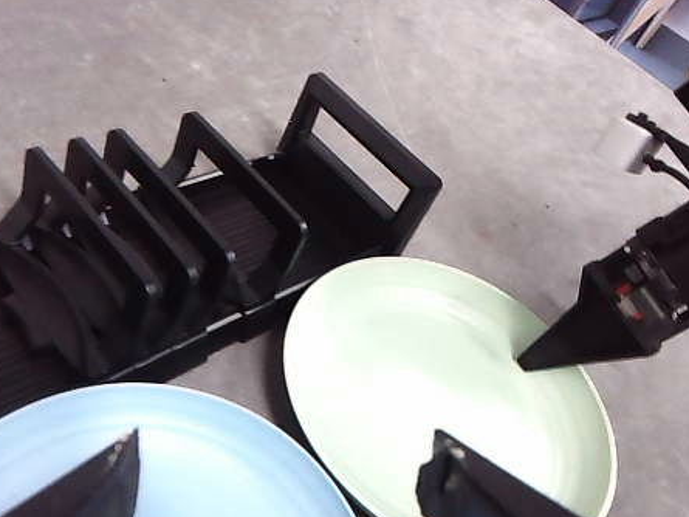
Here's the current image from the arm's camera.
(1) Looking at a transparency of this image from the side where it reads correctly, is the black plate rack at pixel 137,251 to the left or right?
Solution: left
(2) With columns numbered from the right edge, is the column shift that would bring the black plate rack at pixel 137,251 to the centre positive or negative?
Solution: negative
